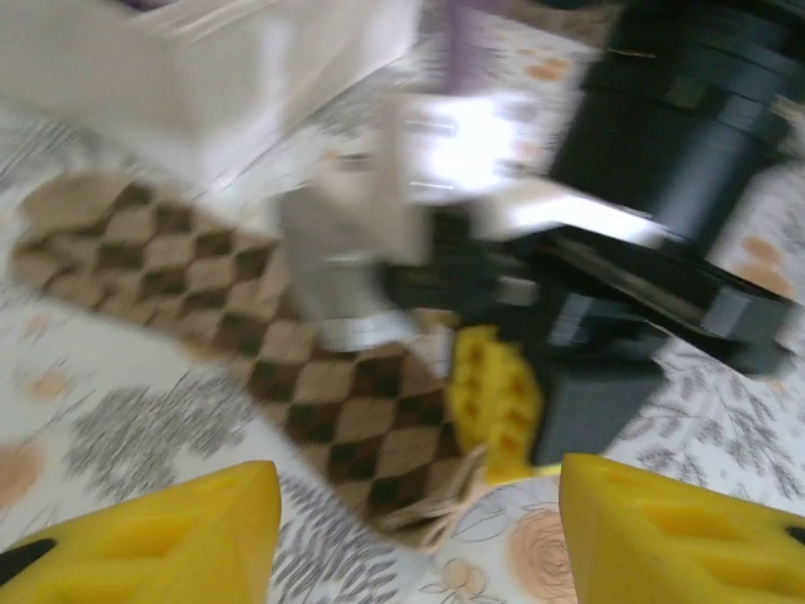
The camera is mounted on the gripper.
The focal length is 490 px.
> Depth estimate for the white box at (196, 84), please. A rough figure will do.
About 0.28 m
> can u tell if the white box is left or right of gripper
Left
> wrist view, fingers at the white box, up or down?
Up
